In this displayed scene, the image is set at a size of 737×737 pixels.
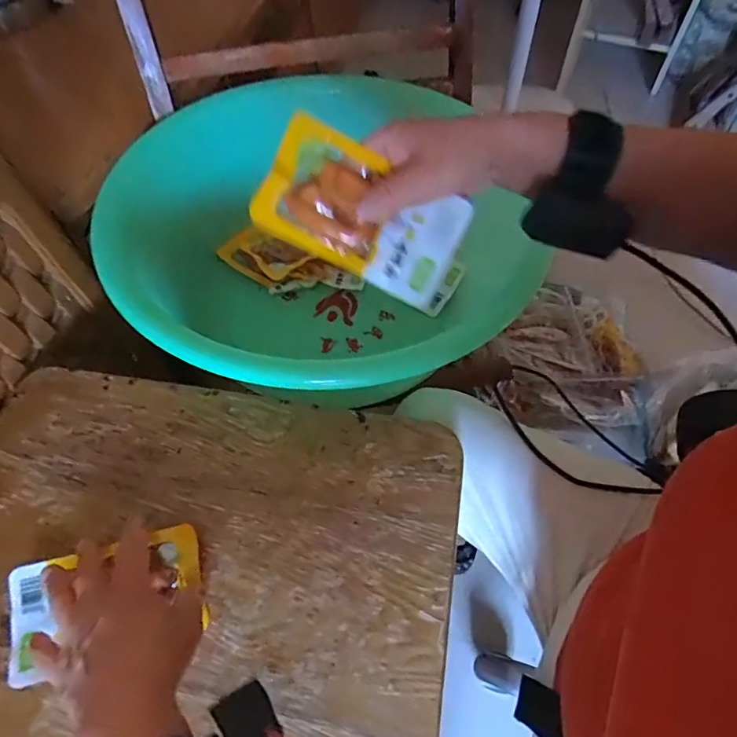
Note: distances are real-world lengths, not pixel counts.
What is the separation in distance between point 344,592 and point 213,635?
10.1 centimetres

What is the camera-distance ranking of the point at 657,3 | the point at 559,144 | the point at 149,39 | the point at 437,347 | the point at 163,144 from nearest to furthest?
the point at 559,144 < the point at 437,347 < the point at 149,39 < the point at 163,144 < the point at 657,3

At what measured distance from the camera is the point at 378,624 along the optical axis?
0.378m

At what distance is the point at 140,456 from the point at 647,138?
1.544ft

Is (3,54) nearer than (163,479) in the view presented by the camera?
No

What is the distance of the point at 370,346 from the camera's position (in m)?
0.653

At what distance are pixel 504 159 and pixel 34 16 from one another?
84.6 cm

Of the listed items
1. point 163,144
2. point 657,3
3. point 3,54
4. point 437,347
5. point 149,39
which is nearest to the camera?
point 437,347

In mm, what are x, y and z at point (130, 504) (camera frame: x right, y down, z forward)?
(-204, 116, 436)

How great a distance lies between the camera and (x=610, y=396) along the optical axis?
0.830 meters

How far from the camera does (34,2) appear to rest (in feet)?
2.531

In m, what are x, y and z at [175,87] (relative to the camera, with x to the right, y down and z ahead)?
(-0.238, -0.347, 0.628)

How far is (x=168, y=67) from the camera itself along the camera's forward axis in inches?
23.91

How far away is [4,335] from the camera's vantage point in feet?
1.627

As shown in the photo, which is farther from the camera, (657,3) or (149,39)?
(657,3)

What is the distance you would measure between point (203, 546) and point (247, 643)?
82 mm

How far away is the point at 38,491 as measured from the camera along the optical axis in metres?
0.443

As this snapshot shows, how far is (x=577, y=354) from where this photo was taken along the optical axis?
0.871 meters

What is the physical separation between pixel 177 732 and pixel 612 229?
403 mm

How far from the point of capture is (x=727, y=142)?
34.3 centimetres

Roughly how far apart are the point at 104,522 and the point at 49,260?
28.8 centimetres

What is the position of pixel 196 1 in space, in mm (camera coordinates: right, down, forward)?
(-270, -577, 801)

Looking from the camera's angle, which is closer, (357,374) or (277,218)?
(277,218)
